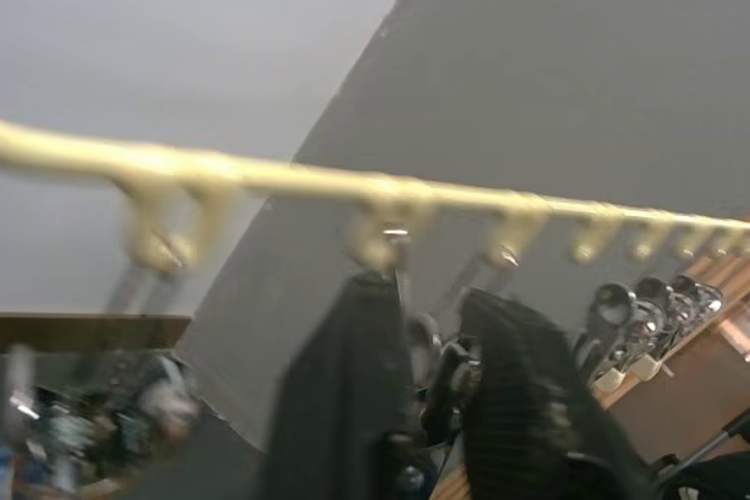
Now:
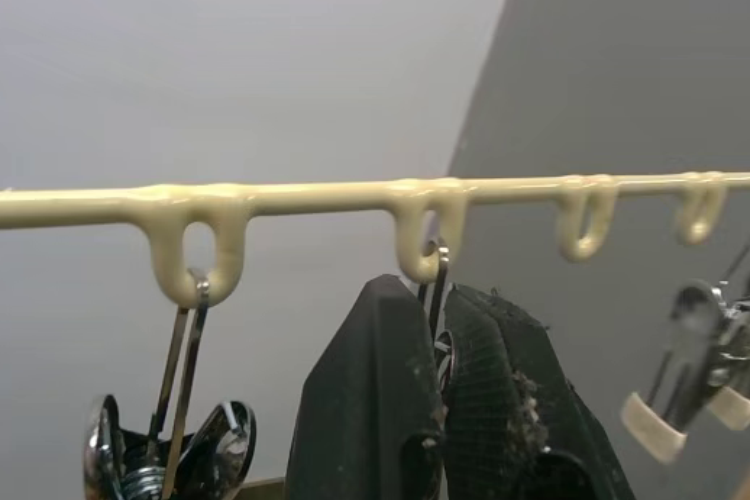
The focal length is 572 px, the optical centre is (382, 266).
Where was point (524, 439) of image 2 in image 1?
on the gripper
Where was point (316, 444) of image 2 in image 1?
on the gripper
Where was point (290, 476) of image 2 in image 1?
on the gripper
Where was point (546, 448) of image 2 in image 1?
on the gripper
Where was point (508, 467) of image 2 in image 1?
on the gripper
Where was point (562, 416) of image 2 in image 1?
on the gripper
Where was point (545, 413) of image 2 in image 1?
on the gripper
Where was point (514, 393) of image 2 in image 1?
on the gripper
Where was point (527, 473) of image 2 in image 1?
on the gripper
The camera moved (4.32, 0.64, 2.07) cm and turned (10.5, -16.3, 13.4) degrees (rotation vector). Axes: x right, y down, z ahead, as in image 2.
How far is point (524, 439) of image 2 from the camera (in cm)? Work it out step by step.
Match in image 1: it moves with the camera, so can't triangulate
Estimated depth ~ 6.5 cm
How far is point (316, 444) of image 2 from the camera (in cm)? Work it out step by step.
Match in image 1: it moves with the camera, so can't triangulate
Estimated depth ~ 6.6 cm
